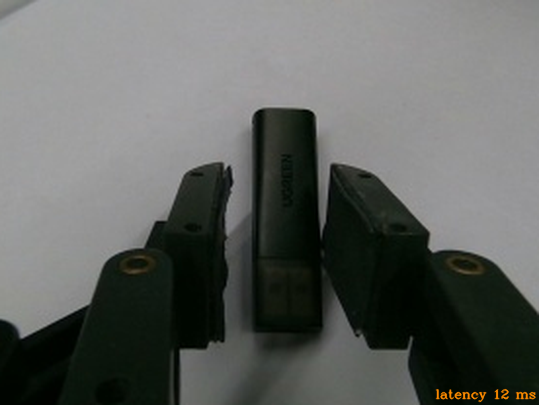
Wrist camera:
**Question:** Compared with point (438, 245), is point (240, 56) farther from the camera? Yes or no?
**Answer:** Yes

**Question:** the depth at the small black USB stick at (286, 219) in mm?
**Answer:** 101mm

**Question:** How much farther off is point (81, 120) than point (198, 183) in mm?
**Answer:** 39mm

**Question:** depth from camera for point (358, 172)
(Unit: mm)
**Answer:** 93mm

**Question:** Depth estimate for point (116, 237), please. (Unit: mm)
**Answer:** 110mm

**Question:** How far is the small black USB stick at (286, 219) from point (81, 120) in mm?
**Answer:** 73mm

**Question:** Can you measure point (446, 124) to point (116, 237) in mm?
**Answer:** 105mm

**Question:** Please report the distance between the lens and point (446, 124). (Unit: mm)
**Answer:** 136mm

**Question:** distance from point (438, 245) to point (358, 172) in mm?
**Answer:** 39mm

